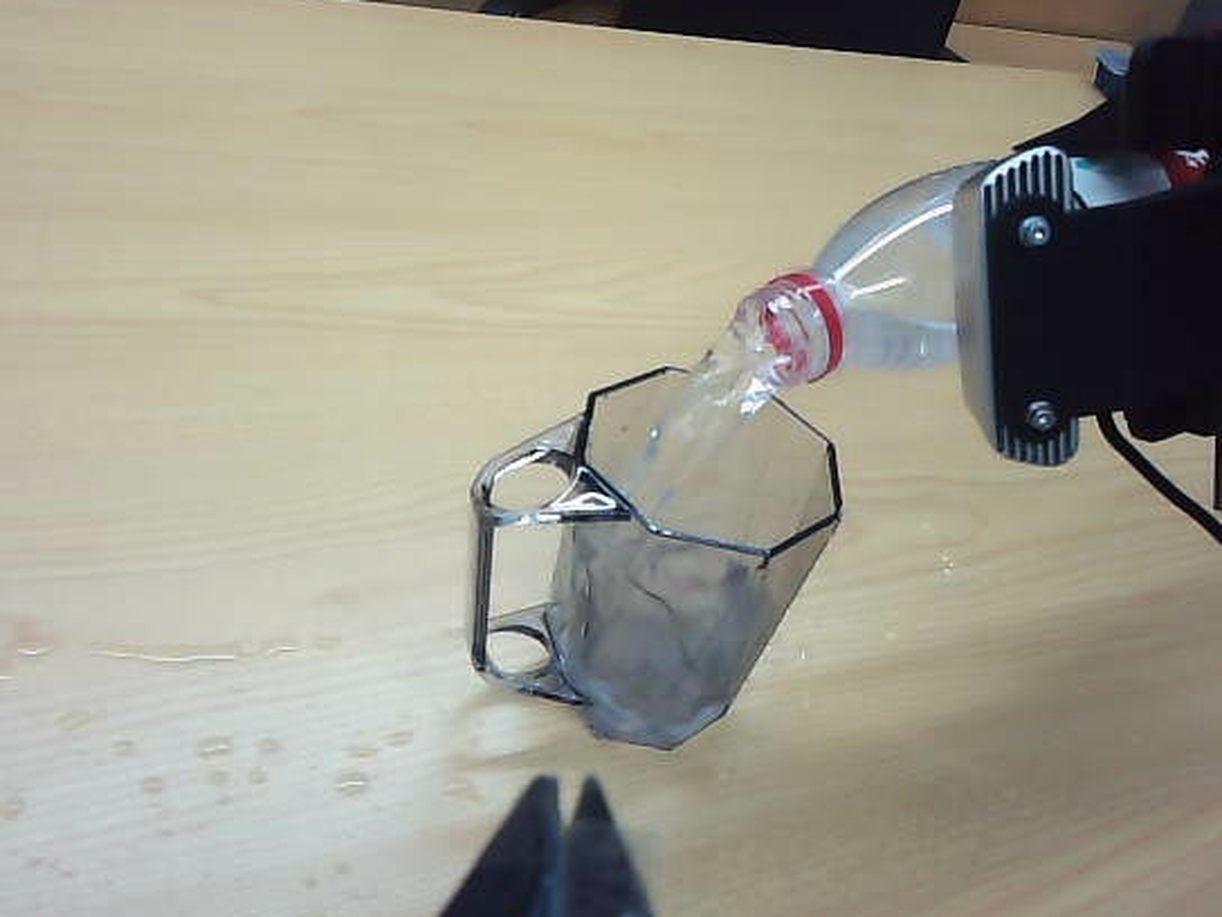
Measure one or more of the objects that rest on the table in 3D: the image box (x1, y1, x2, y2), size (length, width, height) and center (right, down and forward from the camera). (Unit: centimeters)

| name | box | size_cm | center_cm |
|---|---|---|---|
| clear plastic cup | [469, 369, 842, 748] | [9.9, 7.0, 10.2] | [0.8, 3.4, 32.1] |

